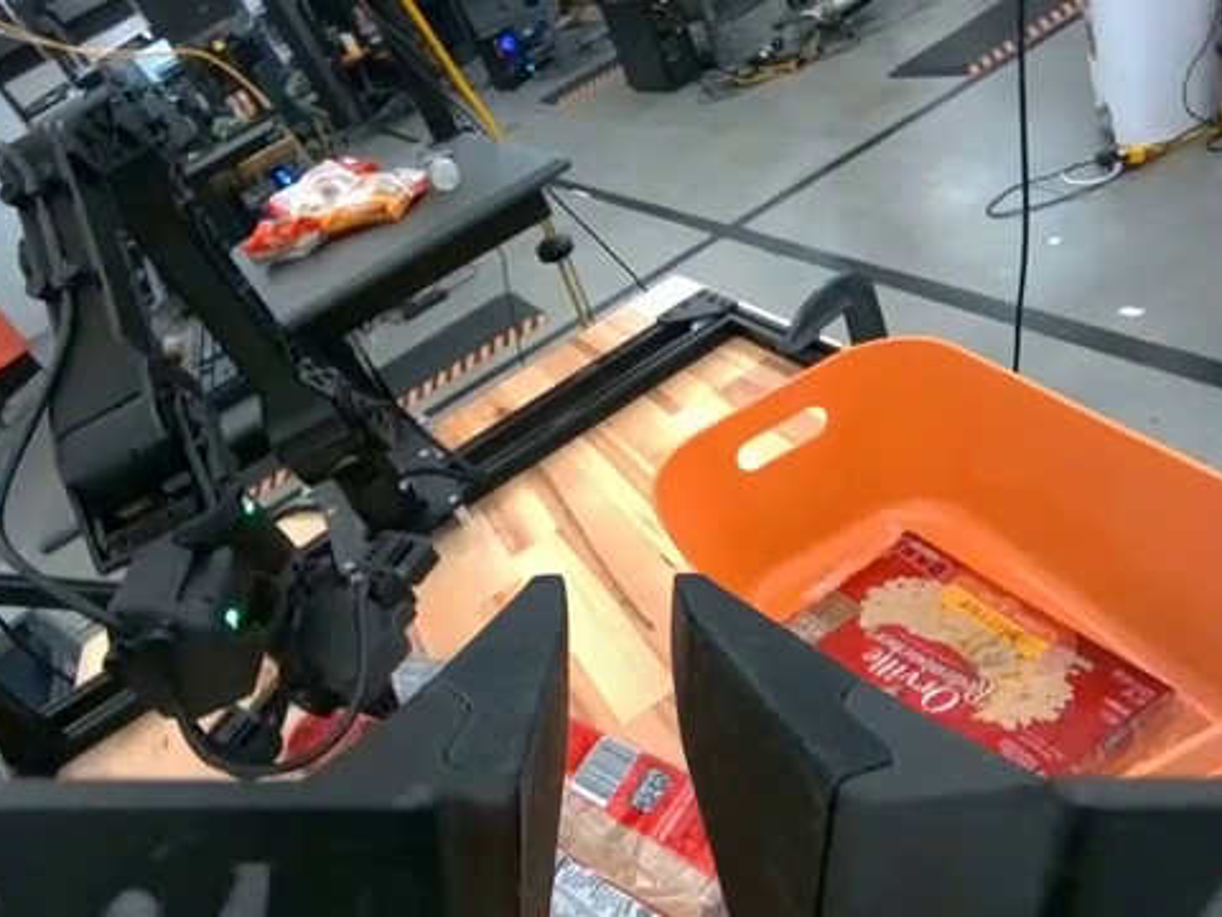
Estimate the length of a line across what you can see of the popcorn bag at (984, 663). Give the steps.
Real size ≈ 15.5 cm
Opposite edges: (847, 582), (1127, 748)
Apparent size = √((1127 − 847)² + (748 − 582)²) = 326 px
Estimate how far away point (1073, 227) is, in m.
2.288
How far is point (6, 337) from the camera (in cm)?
415.0
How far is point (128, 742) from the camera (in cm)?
68.9
